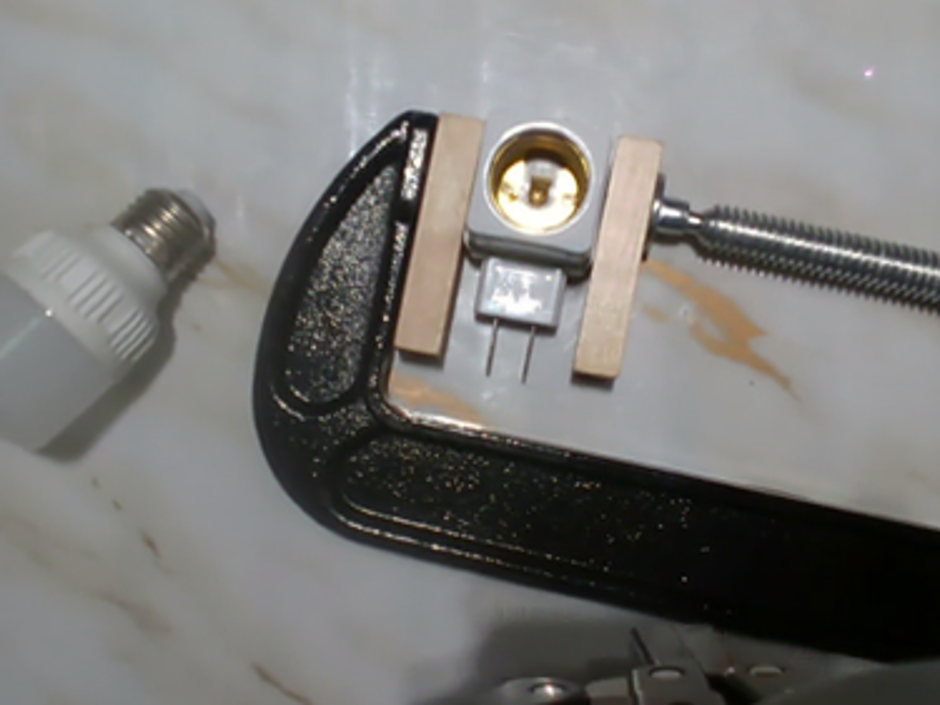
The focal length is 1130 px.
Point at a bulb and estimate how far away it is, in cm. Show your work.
Position in the image: (43, 337)
Edge pixels: (25, 245), (135, 366)
Size in pixels = √((135 - 25)² + (366 - 245)²) = 164 px
True size ≈ 4.7 cm
Distance from the camera = focal length · true size / size in pixels = 1130 · 4.7 / 164 = 32.4 cm
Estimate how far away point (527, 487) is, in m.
0.361
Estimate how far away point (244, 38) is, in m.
0.377
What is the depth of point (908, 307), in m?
0.373
